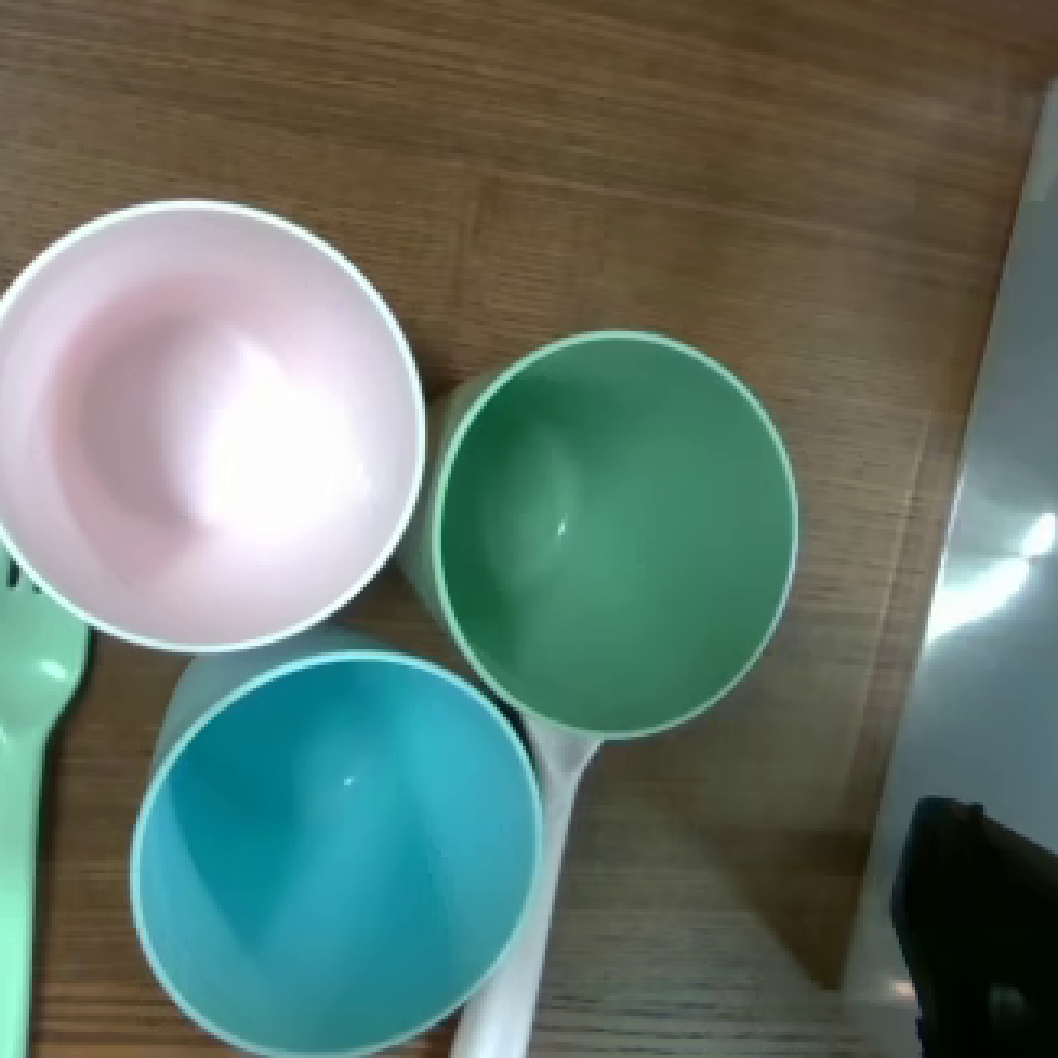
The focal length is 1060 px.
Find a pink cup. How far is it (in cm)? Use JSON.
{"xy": [196, 404], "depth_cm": 25.6}
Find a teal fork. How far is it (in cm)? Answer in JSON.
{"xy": [30, 634], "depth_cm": 24.7}
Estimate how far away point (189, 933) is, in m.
0.20
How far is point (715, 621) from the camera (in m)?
0.22
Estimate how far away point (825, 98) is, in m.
0.29
